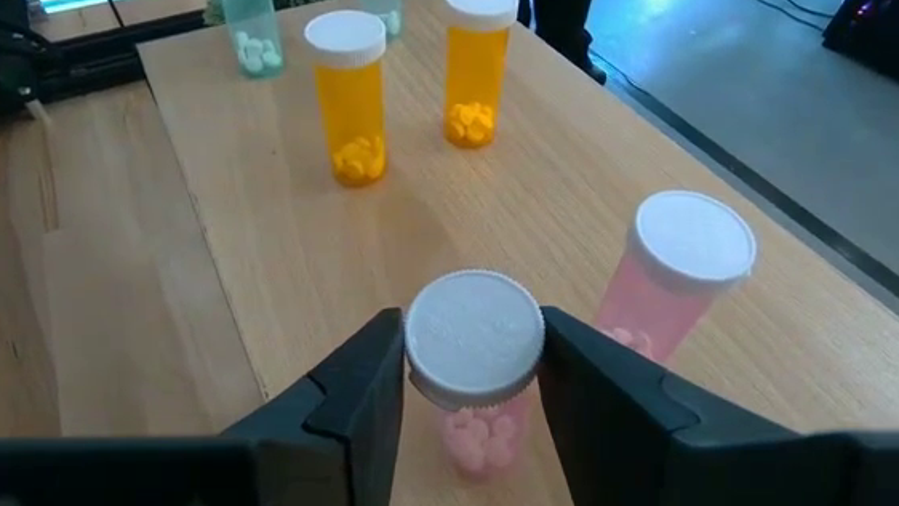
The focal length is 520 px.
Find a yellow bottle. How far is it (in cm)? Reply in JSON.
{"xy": [344, 36], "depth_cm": 16.5}
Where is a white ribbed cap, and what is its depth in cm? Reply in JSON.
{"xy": [483, 0], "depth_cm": 18.2}
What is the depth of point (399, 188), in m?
0.21
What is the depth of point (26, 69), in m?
0.46
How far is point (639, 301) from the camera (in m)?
0.12
